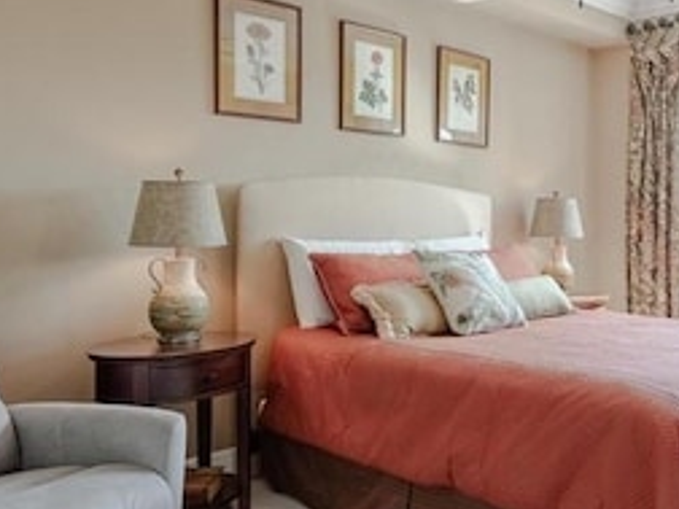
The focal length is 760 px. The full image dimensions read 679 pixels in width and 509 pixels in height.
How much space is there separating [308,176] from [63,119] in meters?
1.10

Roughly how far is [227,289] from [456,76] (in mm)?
1817

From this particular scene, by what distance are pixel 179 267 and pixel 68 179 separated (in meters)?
0.54

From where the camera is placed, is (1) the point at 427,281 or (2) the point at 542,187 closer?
(1) the point at 427,281

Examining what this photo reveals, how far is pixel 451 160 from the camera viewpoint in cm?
437

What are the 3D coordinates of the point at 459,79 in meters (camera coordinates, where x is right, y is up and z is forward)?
(0.71, 1.02, 4.35)

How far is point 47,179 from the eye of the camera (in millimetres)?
3119

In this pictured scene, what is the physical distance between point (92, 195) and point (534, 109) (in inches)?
109

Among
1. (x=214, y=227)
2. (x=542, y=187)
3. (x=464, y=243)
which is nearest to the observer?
(x=214, y=227)

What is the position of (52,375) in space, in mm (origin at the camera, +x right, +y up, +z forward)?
(-1021, -443, 3160)

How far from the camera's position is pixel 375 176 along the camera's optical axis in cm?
403

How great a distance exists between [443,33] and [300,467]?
8.15 feet

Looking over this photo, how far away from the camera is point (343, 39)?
3861mm

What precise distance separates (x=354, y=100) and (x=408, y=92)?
15.1 inches

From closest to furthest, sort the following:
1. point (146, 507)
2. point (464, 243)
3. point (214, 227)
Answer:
point (146, 507)
point (214, 227)
point (464, 243)

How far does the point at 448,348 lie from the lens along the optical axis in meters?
2.71

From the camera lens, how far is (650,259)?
471 centimetres

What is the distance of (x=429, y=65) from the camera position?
4.23 m

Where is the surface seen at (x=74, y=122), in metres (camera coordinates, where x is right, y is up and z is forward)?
(-0.96, 0.51, 3.16)

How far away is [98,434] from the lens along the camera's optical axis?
7.77ft

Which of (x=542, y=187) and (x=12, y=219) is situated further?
(x=542, y=187)

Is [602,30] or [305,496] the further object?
[602,30]

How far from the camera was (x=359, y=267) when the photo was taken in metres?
3.36
